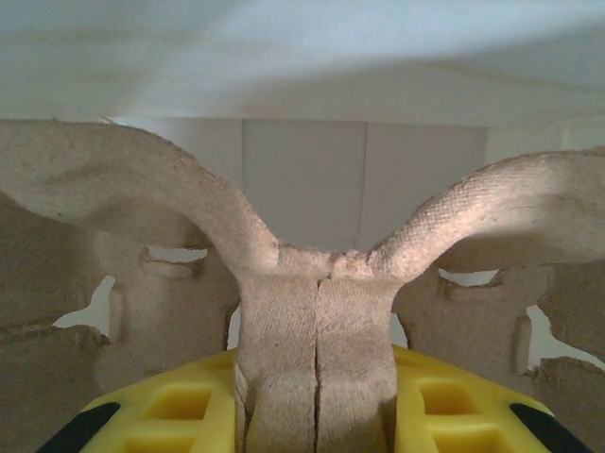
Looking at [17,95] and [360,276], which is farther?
[17,95]

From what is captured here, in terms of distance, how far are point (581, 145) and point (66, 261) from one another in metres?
0.26

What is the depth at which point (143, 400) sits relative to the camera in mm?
64

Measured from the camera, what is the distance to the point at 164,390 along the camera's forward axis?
0.224ft

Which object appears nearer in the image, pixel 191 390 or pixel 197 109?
pixel 191 390

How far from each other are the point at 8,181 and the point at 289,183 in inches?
6.06

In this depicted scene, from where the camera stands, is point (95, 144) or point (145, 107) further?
point (145, 107)

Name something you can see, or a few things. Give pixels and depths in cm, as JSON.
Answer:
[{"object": "pulp carrier", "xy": [317, 283], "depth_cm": 6.5}]

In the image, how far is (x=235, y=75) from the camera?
20.1 cm

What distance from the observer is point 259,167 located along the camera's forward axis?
213 mm

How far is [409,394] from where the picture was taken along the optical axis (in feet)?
0.22

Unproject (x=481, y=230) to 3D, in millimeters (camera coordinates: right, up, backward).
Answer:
(31, -1, -65)

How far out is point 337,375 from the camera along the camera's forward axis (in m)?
0.06

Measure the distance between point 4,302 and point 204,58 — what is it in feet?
0.51

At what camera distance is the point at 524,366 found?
0.11 m

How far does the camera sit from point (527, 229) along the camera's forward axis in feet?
0.23

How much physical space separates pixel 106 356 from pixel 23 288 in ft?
0.10

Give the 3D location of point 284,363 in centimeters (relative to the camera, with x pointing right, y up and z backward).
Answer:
(-0.4, -2.3, -6.2)
